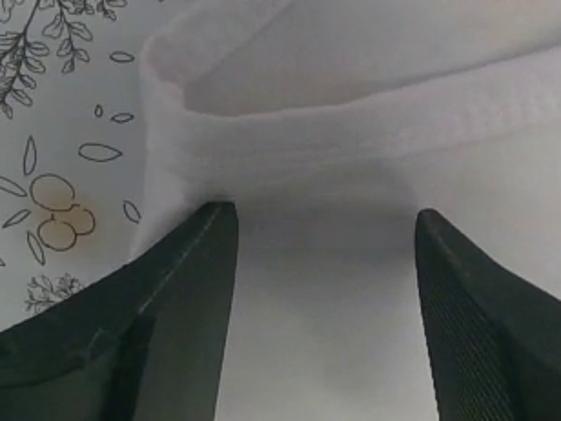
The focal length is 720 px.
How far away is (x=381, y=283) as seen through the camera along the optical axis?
161mm

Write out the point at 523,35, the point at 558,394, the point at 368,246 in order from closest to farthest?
1. the point at 558,394
2. the point at 523,35
3. the point at 368,246

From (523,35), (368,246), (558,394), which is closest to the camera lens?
(558,394)

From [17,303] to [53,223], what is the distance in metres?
0.02

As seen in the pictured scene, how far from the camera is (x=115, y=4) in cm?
13.9

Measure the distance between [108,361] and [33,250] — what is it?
3.74 inches

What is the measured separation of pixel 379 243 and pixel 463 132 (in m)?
0.03

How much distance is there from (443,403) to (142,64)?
0.279 feet

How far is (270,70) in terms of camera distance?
0.14 metres

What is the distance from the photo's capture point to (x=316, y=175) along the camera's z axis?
5.94 inches

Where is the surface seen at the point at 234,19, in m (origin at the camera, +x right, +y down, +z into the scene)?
(-0.009, -0.038, 0.138)

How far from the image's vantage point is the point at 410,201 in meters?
0.15

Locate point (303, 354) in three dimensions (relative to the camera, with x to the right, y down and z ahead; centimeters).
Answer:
(0.6, 3.3, 16.9)

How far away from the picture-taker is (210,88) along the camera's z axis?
14.4 centimetres

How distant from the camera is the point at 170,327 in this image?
9.9cm

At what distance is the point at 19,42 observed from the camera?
143mm

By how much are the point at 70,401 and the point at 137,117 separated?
92 mm

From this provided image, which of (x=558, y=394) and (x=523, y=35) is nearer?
(x=558, y=394)

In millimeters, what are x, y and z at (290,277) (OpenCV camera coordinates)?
(2, 15, 161)

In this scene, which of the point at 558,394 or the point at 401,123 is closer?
the point at 558,394

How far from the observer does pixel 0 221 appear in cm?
16.0

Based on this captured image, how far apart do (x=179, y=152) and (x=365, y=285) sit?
0.166 ft
